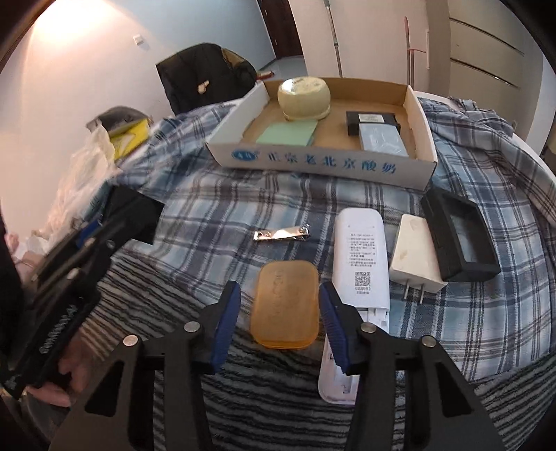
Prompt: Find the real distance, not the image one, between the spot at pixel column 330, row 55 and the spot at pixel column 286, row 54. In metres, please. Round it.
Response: My estimate is 2.93 metres.

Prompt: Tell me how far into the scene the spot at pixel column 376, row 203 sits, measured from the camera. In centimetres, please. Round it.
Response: Looks like 17 centimetres.

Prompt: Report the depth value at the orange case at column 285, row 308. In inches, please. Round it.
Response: 5 inches.

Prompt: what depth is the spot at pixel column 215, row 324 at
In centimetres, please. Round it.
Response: About 8 centimetres from the camera.

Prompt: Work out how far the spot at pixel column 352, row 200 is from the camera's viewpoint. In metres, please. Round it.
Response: Looks like 0.17 metres.

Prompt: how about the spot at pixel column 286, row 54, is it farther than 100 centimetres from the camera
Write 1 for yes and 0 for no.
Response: 1

